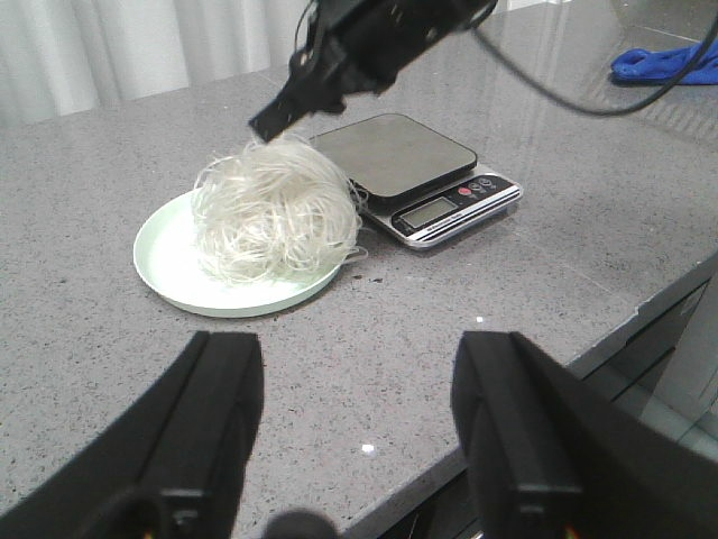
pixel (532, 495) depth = 8cm.
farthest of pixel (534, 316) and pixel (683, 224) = Pixel (683, 224).
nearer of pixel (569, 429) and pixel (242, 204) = Pixel (569, 429).
